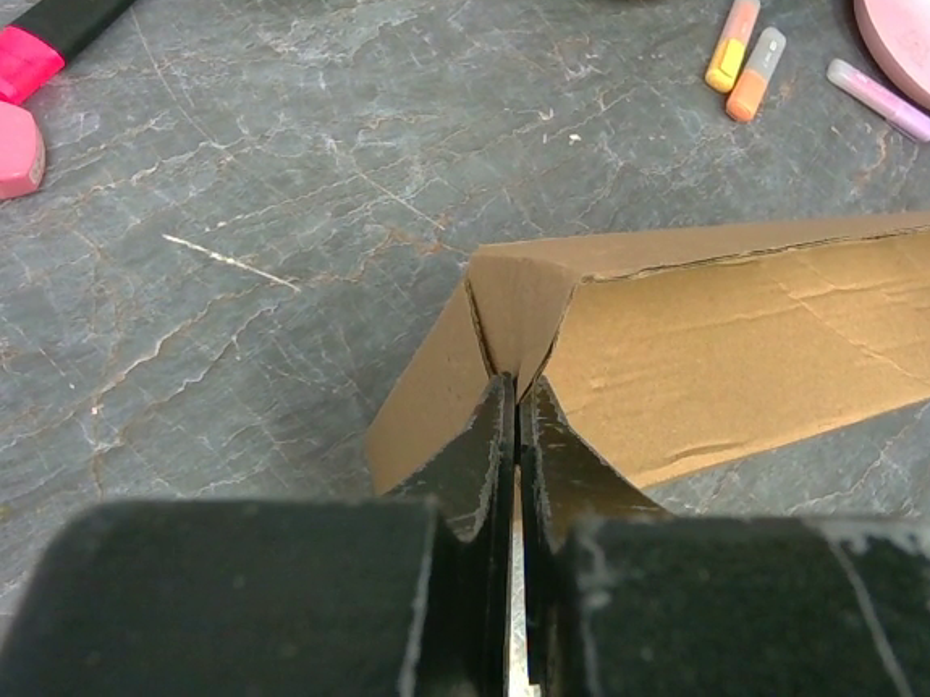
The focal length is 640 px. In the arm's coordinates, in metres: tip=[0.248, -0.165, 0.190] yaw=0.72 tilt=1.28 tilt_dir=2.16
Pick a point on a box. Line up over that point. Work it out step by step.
Box: at (738, 340)
Where the gripper would land: (519, 389)
Offset right in the image ≈ 0.071 m
Offset up in the image ≈ 0.022 m
Image right, in the arm's axes = (cos(yaw), sin(yaw)) = (cos(0.72), sin(0.72)) = (0.752, 0.659)
Image up, in the arm's axes = (-sin(yaw), cos(yaw)) = (-0.659, 0.752)
Move = offset right × image right + offset up × image up = 0.071 × (0.752, 0.659) + 0.022 × (-0.659, 0.752) = (0.039, 0.063) m
Goal = tip + move = (0.248, -0.165) + (0.039, 0.063) = (0.287, -0.102) m
Length of the move = √(0.039² + 0.063²) = 0.074 m
Lined up before the move (within 0.02 m)? 0.074 ≥ 0.02, so no
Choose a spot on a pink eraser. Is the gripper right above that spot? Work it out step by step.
Pink eraser: at (23, 154)
Where the gripper would land: (519, 389)
Offset right in the image ≈ -0.170 m
Offset up in the image ≈ 0.128 m
Image right, in the arm's axes = (cos(yaw), sin(yaw)) = (cos(0.72), sin(0.72)) = (0.752, 0.659)
Image up, in the arm's axes = (-sin(yaw), cos(yaw)) = (-0.659, 0.752)
Move = offset right × image right + offset up × image up = -0.170 × (0.752, 0.659) + 0.128 × (-0.659, 0.752) = (-0.212, -0.016) m
Goal = tip + move = (0.248, -0.165) + (-0.212, -0.016) = (0.036, -0.181) m
Length of the move = √((-0.212)² + (-0.016)²) = 0.213 m
Lined up (within 0.02 m)? 0.213 ≥ 0.02, so no
